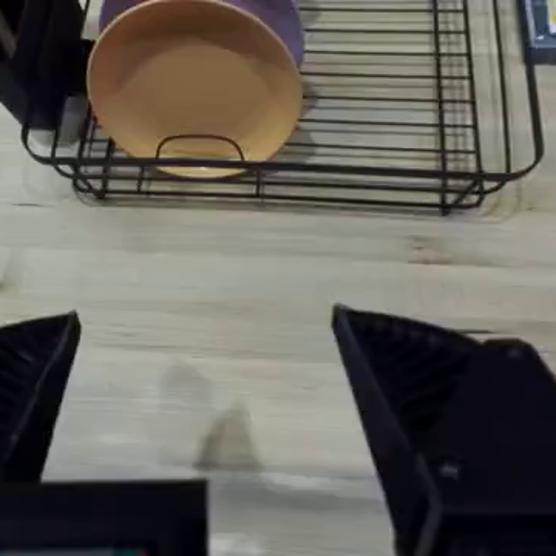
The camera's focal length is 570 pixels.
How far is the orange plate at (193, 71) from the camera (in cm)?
45.9
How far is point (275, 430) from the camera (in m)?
0.454
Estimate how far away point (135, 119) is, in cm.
50.0
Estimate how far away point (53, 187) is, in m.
0.557
